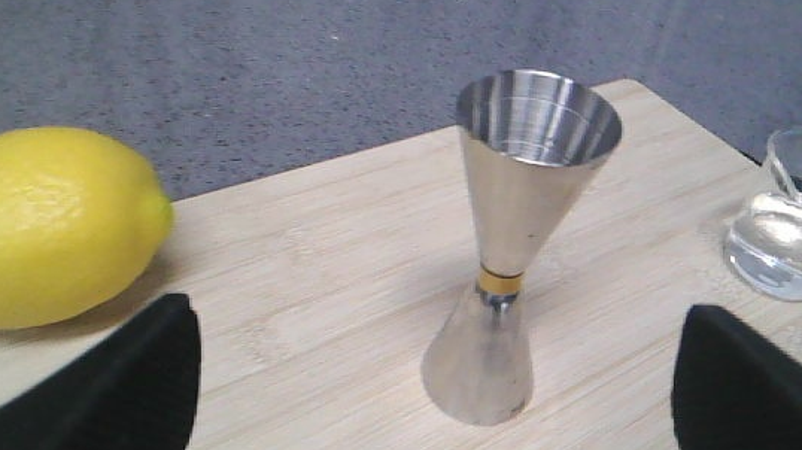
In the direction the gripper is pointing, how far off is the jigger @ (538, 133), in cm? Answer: ~11.0 cm
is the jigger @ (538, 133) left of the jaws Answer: No
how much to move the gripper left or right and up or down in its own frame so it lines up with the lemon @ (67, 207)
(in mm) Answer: 116 mm left / 29 mm down
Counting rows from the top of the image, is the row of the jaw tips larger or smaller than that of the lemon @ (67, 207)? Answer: Larger
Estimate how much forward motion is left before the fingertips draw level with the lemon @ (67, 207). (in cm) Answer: ~11.4 cm
